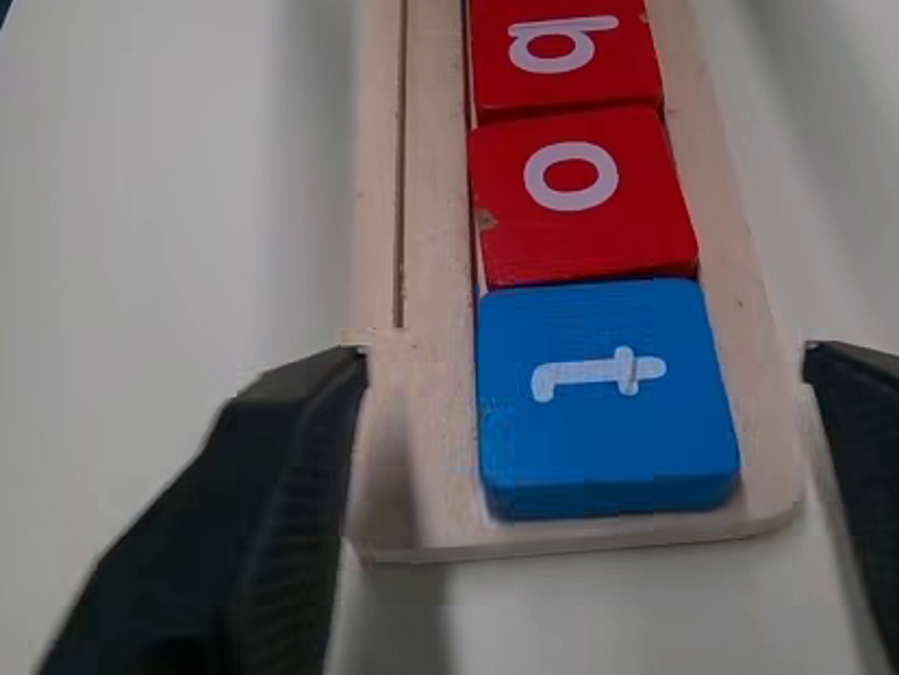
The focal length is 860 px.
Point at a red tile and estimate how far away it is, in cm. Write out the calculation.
Location: (574, 194)
Edge pixels: (475, 211), (678, 188)
Apparent span = √((678 − 475)² + (211 − 188)²) = 204 px
Real span ≈ 3.0 cm
Distance from the camera = focal length × real span / apparent span = 860 × 3.0 / 204 = 12.6 cm
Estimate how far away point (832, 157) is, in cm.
15.2
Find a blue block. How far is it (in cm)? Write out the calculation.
Location: (589, 435)
Edge pixels: (478, 406), (723, 391)
Apparent span = √((723 − 478)² + (406 − 391)²) = 245 px
Real span ≈ 3.1 cm
Distance from the camera = focal length × real span / apparent span = 860 × 3.1 / 245 = 10.9 cm
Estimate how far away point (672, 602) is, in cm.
11.2
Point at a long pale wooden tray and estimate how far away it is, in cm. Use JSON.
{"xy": [415, 487], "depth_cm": 11.4}
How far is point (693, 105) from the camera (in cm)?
14.6
